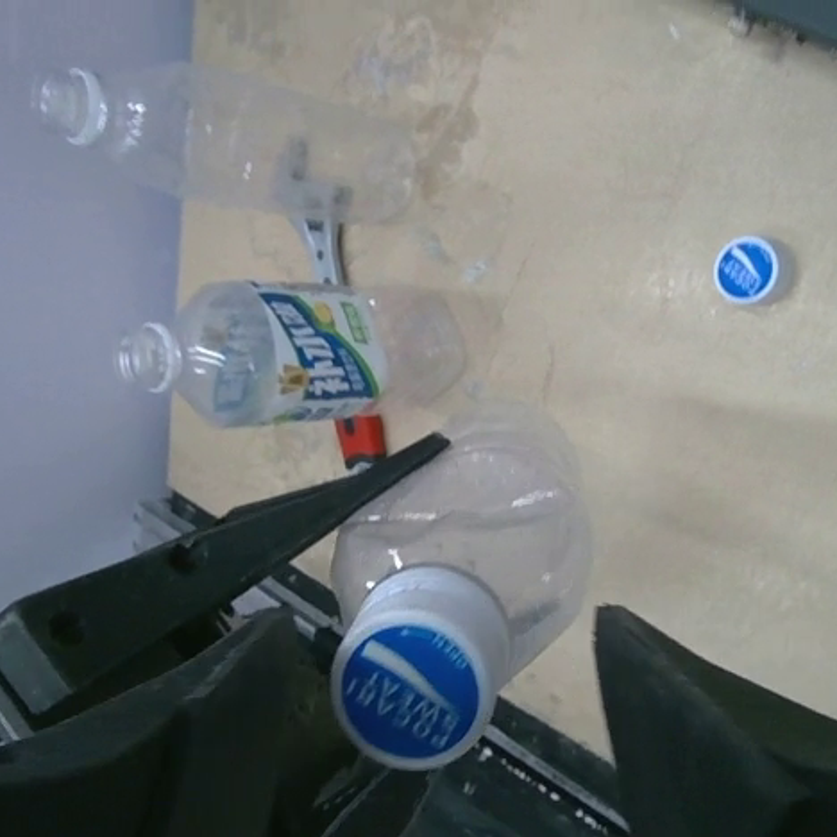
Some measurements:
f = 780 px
Prompt: Seen from the camera, does reaching the fitted cap at pixel (410, 687) from its left put the hand between the loose cap at pixel (746, 269) and the fitted cap at pixel (410, 687)?
Response: no

Prompt: Suppose the loose cap at pixel (746, 269) leans over sideways onto the fitted cap at pixel (410, 687). Which side of the loose cap at pixel (746, 269) should be propped, right or left, camera's view?
Response: left

Prompt: To bring the labelled bottle at pixel (295, 351) within the gripper's grasp, should the gripper travel toward the camera image's right side?
Response: no

